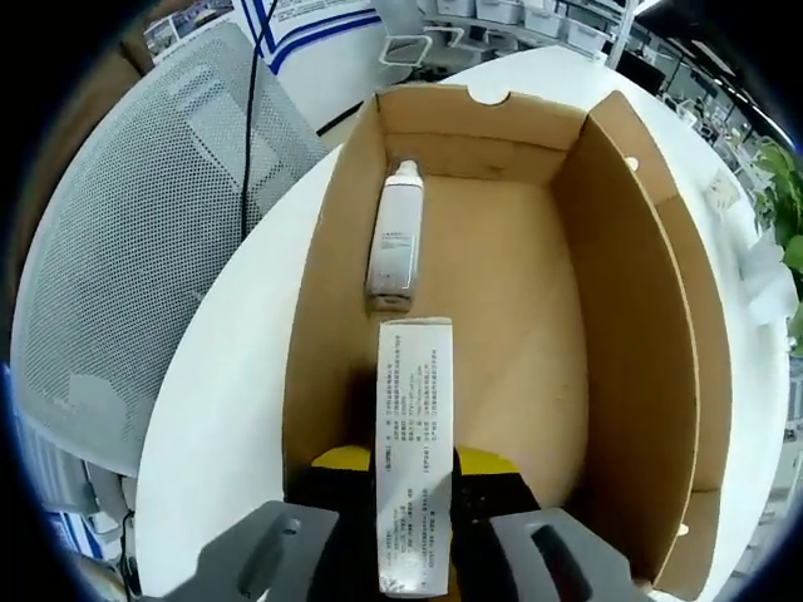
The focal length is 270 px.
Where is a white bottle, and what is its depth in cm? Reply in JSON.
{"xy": [392, 279], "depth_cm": 14.5}
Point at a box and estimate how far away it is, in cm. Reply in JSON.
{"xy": [547, 262], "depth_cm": 17.2}
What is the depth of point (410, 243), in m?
0.149
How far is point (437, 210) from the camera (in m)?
0.186
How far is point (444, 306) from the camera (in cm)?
16.4
